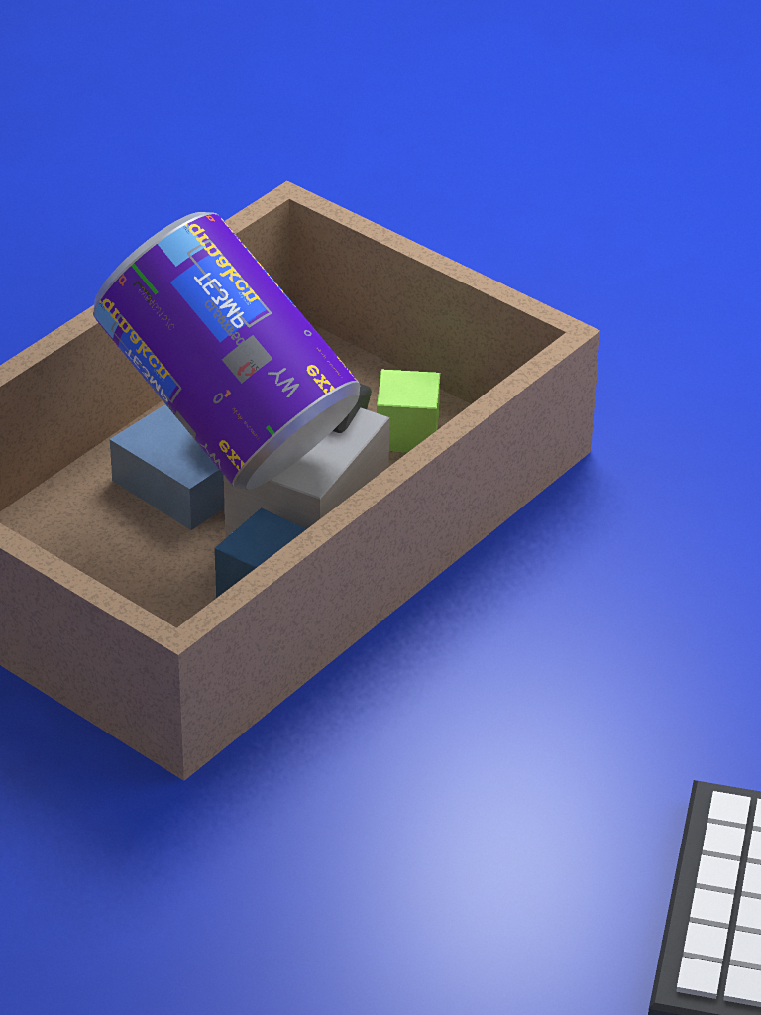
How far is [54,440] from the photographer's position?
1.36 m

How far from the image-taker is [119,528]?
52.92 inches

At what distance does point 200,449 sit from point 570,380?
0.18m

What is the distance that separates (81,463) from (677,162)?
1.393ft

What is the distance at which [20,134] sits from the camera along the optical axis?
63.59 inches

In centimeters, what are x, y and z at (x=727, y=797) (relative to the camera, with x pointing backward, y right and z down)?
(-119.3, 14.8, 12.4)

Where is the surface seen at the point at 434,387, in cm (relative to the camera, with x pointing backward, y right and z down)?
(-138.5, 2.7, -6.0)

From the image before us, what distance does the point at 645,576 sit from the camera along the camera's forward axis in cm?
132.7

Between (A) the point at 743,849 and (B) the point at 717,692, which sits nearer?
(A) the point at 743,849

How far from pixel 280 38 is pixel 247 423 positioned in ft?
1.72

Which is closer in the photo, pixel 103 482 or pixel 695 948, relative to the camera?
pixel 695 948

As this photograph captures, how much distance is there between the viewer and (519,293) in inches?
54.06

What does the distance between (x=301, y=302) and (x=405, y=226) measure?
10.8cm

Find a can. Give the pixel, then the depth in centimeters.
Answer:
(225, 349), 124.0 centimeters

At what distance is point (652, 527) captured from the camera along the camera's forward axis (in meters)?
1.35

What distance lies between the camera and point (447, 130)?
1.62 meters

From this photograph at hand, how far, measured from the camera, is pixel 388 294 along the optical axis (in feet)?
4.66
